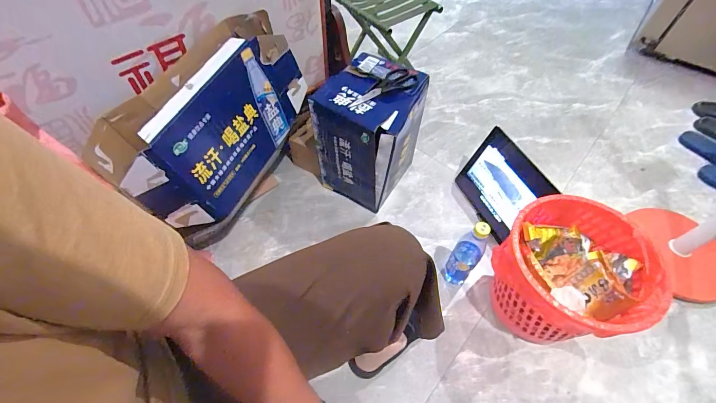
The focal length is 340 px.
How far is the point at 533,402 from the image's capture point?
0.717m

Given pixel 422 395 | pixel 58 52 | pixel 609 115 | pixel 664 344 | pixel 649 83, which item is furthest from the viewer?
pixel 649 83

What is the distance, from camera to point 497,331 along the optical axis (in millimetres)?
804

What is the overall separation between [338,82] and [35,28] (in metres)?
0.561

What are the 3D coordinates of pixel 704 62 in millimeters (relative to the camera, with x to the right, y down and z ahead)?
(1561, -623, 1508)

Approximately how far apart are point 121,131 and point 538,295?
2.681 feet

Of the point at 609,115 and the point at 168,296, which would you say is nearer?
the point at 168,296

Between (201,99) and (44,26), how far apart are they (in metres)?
0.249

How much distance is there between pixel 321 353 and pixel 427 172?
802 mm

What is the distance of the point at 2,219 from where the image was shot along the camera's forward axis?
158 mm

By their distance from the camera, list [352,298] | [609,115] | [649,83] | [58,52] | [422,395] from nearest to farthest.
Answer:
[352,298] < [58,52] < [422,395] < [609,115] < [649,83]

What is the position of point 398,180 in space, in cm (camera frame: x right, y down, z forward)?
(12.4, -6.6, 103.2)

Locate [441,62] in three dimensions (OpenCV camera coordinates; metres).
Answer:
(0.383, -0.632, 1.530)

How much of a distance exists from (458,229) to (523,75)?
0.944m

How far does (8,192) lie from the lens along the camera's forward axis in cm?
16.1

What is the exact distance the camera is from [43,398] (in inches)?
7.16

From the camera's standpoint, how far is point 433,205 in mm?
1029

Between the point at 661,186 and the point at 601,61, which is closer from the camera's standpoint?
the point at 661,186

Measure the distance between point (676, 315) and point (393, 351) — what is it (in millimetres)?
736

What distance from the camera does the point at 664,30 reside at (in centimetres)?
154.5

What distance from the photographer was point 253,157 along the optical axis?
0.822 m

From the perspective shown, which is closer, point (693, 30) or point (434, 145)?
point (434, 145)

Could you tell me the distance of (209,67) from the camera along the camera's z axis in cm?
71.8
